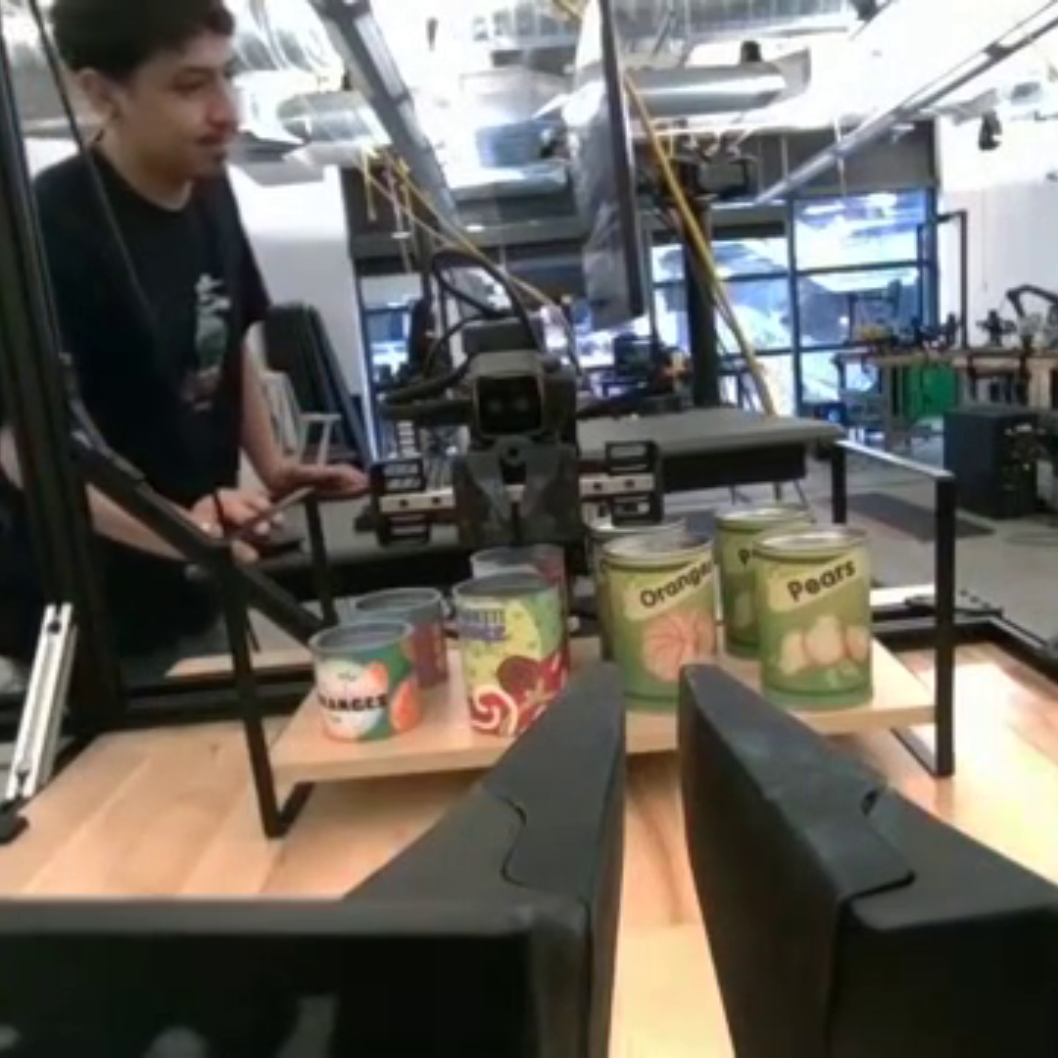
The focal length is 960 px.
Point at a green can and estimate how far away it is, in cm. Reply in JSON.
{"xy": [815, 559], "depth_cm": 54.7}
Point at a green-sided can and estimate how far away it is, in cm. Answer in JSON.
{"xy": [606, 530], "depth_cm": 60.5}
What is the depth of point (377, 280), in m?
5.71
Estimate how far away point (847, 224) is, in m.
5.65
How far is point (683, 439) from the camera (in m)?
1.18
